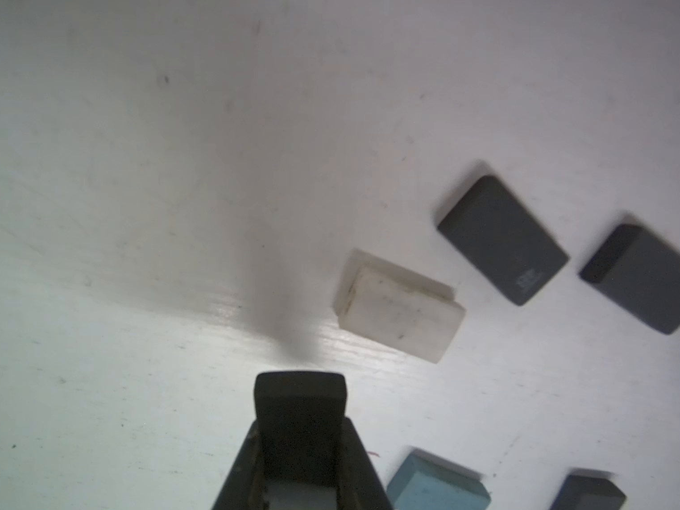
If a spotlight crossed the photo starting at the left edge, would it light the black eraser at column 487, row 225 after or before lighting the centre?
after
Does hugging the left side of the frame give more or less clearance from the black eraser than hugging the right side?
more
